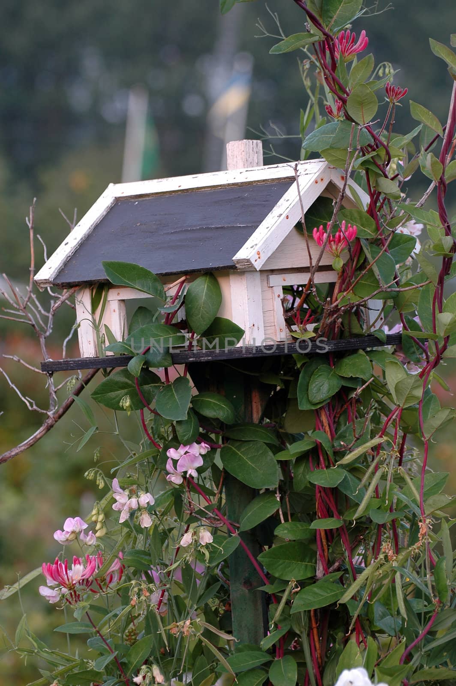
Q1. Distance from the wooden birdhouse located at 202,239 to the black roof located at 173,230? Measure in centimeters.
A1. 4.9 cm

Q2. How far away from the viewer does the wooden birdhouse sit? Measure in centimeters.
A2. 119.5 cm

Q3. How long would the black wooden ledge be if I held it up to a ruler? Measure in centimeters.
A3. 37.9 cm

